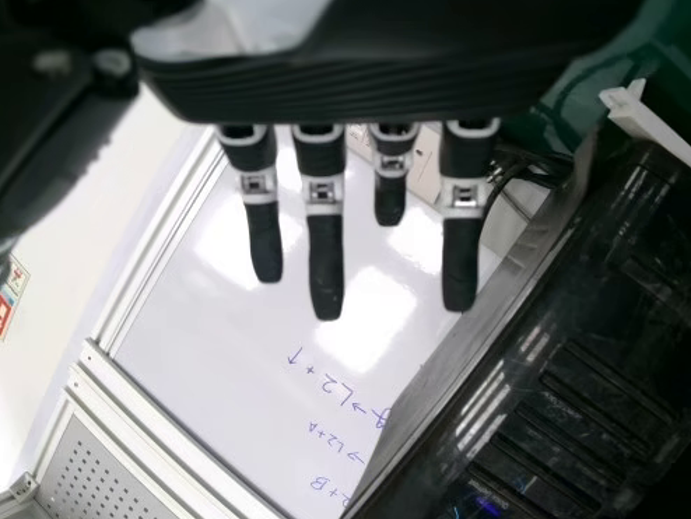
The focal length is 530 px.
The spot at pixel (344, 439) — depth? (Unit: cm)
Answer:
25.0 centimetres
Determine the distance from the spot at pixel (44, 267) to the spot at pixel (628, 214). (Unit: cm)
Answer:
31.6 centimetres
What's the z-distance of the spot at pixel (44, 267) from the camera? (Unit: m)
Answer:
0.296 metres
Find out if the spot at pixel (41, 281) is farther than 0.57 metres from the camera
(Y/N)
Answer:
N
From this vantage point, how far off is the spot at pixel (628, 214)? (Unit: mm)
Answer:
85 millimetres
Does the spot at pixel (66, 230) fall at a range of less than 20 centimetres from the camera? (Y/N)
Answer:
N
